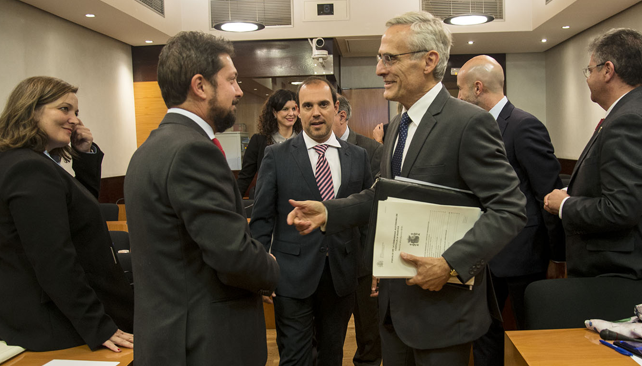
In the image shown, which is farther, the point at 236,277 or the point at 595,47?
the point at 595,47

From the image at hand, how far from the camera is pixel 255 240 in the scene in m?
1.56

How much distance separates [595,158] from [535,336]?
0.78 m

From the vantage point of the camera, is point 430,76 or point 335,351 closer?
point 430,76

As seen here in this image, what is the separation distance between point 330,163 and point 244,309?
1267 mm

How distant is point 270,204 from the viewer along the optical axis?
2.61 meters

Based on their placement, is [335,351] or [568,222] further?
[335,351]

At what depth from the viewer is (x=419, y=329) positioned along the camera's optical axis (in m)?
1.68

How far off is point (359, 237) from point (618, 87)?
1367mm

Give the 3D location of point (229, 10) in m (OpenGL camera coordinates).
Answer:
(-1.38, 2.63, -8.25)

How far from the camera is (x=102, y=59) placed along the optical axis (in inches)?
309

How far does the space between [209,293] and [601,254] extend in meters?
1.49

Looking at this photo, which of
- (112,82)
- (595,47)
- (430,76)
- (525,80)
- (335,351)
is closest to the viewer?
(430,76)

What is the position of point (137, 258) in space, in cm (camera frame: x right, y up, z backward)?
(-53, -22, -157)

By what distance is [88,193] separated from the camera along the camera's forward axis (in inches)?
73.6

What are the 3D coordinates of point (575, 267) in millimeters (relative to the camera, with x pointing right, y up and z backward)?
(1045, -348, -2158)

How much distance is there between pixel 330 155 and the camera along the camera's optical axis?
276cm

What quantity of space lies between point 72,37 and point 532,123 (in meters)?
6.37

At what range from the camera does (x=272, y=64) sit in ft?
27.6

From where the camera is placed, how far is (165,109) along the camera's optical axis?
8.62 metres

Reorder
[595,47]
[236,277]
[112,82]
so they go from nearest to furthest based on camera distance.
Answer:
[236,277] < [595,47] < [112,82]

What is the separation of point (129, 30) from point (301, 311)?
636 centimetres

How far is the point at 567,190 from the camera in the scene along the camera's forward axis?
7.68 feet
